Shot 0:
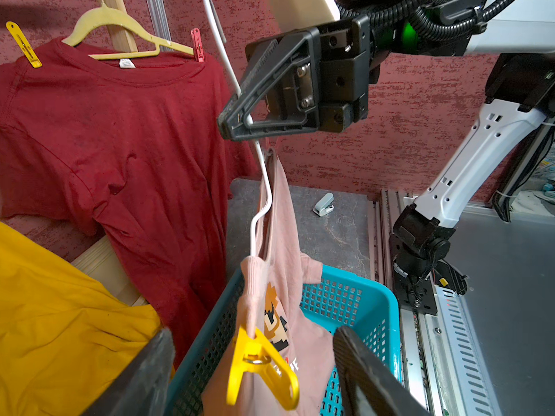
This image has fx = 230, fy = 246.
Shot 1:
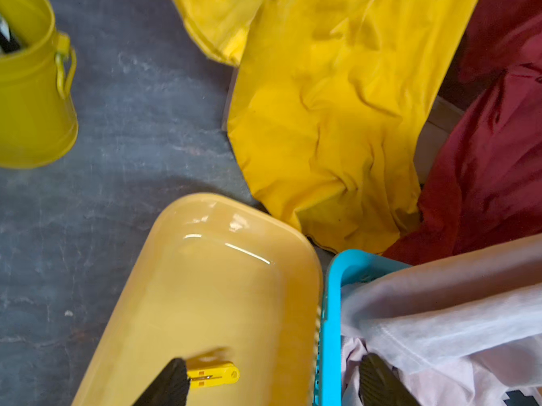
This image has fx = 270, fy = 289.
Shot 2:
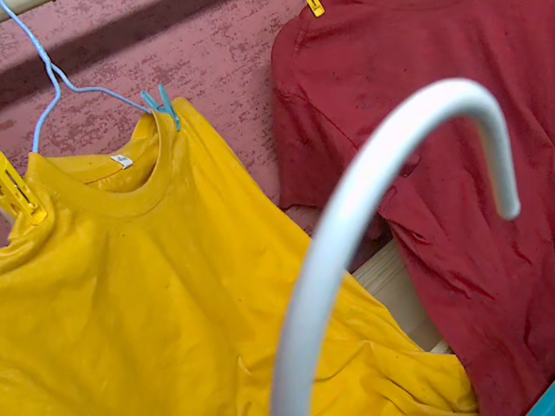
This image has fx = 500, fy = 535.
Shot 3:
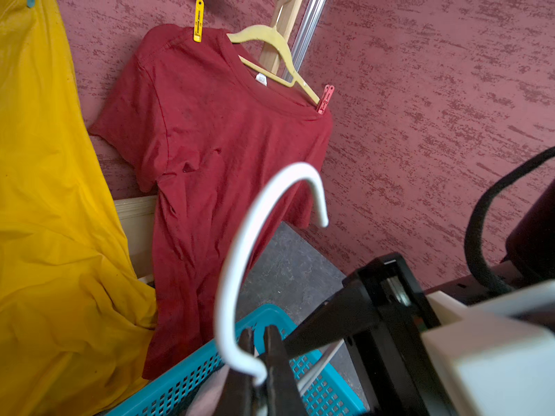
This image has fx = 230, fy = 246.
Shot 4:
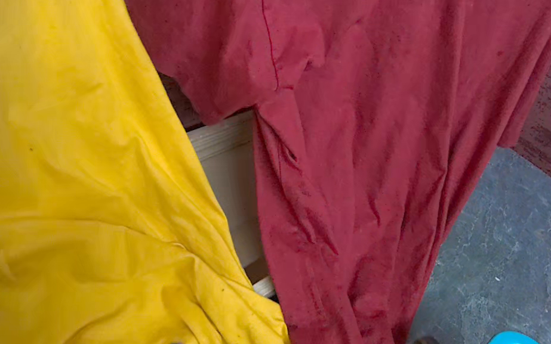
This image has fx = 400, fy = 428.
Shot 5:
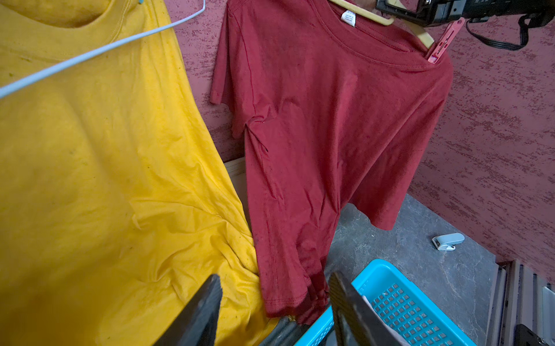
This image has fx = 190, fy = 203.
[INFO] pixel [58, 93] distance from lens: 149 mm
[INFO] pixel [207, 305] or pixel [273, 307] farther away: pixel [273, 307]
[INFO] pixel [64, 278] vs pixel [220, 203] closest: pixel [64, 278]
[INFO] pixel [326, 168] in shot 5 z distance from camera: 455 mm
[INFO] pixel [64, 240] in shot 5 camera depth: 185 mm
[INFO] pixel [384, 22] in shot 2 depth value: 606 mm
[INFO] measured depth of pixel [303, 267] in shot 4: 415 mm
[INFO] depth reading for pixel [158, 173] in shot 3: 429 mm
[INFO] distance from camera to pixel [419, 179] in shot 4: 496 mm
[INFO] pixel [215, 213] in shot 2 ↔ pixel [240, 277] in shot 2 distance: 77 mm
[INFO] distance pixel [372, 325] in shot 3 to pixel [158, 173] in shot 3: 427 mm
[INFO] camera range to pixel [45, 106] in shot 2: 626 mm
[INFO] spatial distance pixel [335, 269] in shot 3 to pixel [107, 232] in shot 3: 659 mm
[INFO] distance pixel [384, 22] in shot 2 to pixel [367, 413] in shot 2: 438 mm
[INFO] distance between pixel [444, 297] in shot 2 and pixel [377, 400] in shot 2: 137 mm
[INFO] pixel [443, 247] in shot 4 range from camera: 557 mm
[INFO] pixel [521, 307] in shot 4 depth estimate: 513 mm
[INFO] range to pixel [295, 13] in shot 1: 257 mm
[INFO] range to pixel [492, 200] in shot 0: 729 mm
